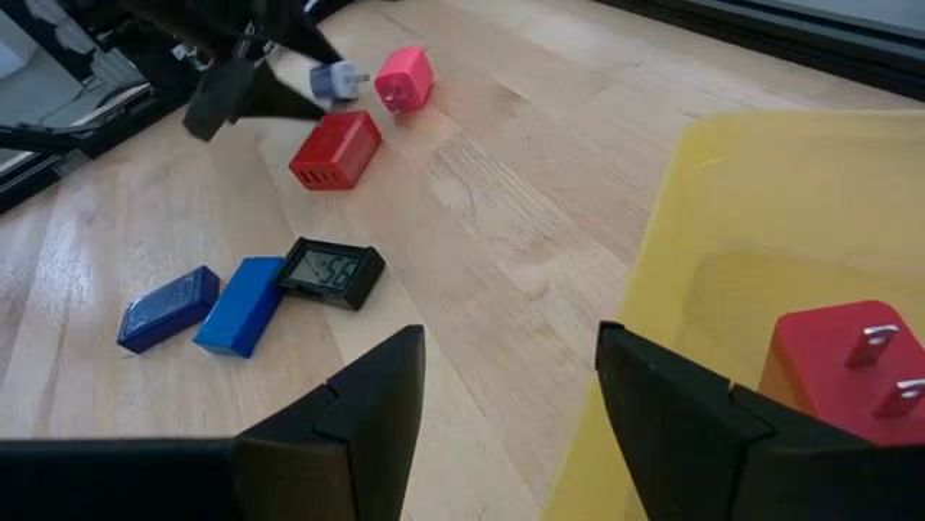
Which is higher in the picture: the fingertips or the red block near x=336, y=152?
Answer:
The red block near x=336, y=152 is higher in the picture.
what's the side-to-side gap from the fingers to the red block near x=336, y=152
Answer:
Something like 99 mm to the left.
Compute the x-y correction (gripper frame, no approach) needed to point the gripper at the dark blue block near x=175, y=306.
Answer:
Shift 193 mm to the left and 72 mm down.
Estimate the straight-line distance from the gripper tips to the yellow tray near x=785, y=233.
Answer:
Something like 148 mm.
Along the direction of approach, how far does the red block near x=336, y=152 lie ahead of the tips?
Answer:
230 mm or so.
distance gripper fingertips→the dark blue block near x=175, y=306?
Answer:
About 267 mm straight-line.
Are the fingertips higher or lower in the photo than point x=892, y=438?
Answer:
In the photo, the fingertips appear higher than point x=892, y=438.
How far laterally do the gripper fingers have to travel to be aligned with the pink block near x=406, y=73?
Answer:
It's 54 mm to the left.
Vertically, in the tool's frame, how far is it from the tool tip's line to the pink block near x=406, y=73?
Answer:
Just 67 mm up.
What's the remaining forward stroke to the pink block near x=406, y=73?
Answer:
It's 279 mm.
